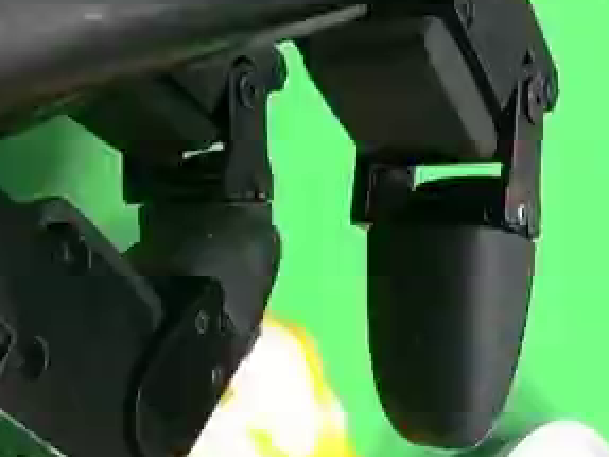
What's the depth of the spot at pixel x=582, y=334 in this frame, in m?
0.408 m.
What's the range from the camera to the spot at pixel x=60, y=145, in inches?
7.8 in.
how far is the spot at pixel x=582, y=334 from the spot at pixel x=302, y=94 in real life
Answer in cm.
22.3 cm.
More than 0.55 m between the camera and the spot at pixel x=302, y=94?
No.
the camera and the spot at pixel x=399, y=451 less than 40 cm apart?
Yes.
